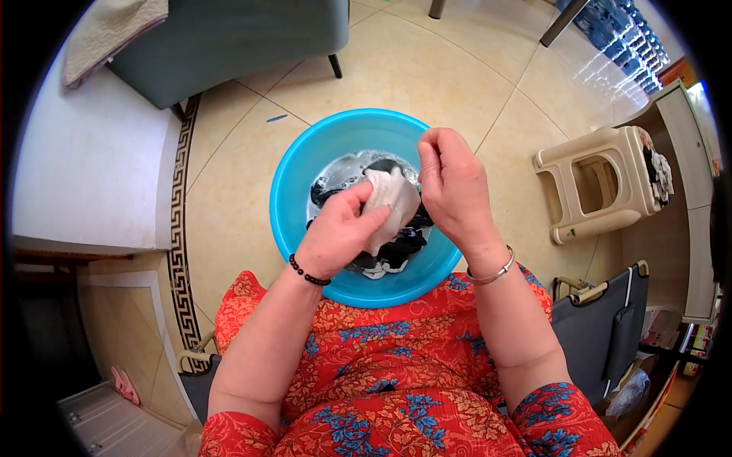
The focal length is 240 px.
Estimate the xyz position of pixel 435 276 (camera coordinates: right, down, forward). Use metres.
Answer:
(0.115, 0.083, 0.400)

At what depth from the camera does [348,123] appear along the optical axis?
414 mm

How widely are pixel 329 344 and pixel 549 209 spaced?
3.029 ft

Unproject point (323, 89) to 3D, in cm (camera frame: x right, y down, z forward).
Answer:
(-18.4, -54.8, 78.4)

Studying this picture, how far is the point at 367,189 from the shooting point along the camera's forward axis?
0.817 ft

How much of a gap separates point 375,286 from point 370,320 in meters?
0.086

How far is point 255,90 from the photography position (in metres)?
0.774

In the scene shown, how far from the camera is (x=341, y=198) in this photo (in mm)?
236

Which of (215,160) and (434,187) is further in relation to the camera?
(215,160)

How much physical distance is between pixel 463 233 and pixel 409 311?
0.762ft

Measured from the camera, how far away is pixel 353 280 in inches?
17.35

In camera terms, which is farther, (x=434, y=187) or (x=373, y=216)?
(x=373, y=216)

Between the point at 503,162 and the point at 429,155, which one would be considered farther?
the point at 503,162

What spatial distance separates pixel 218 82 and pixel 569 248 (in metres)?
1.748

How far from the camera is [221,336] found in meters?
0.258

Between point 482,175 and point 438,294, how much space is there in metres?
0.243

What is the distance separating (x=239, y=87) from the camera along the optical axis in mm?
777

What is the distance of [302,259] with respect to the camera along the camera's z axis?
0.221m

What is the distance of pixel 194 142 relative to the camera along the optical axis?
2.441 ft

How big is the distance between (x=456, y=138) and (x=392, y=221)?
12.5 cm

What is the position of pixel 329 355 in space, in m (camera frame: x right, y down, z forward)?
(-0.073, 0.222, 0.370)
